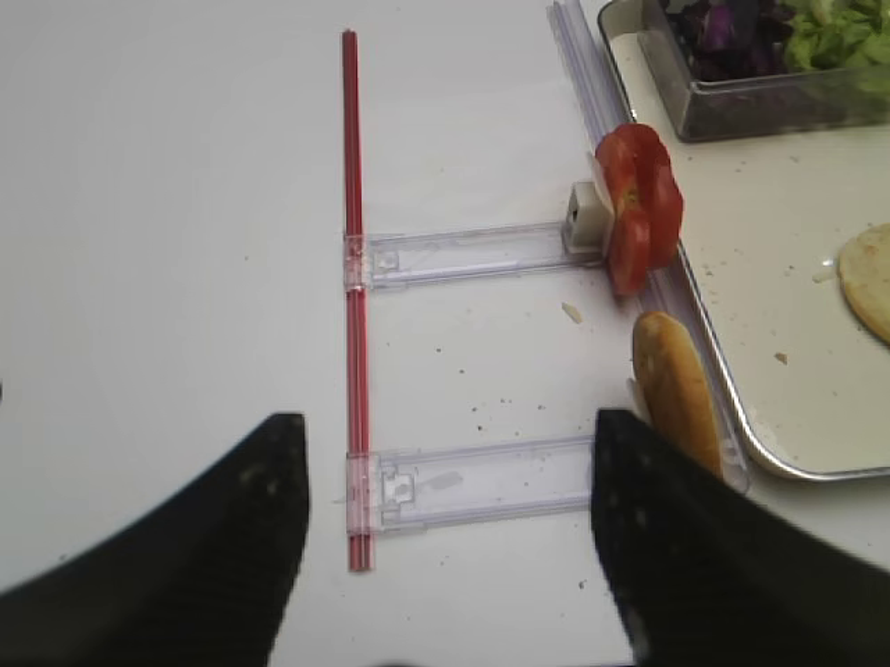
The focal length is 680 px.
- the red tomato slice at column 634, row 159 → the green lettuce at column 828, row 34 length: 21 cm
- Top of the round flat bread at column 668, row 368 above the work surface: 9 cm
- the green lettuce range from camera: 46 cm
